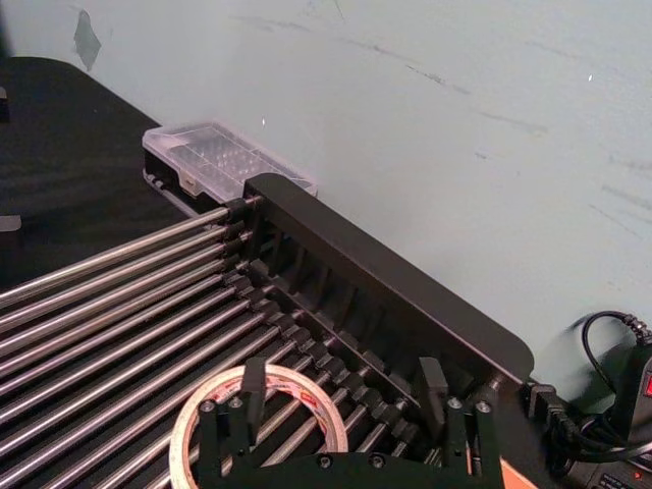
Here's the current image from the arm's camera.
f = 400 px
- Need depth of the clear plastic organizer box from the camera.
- The camera sees the clear plastic organizer box at a depth of 37.7 centimeters.
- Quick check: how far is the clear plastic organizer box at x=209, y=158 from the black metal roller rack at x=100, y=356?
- In the real scene, the clear plastic organizer box at x=209, y=158 and the black metal roller rack at x=100, y=356 are separated by 20.5 centimeters, point to point.
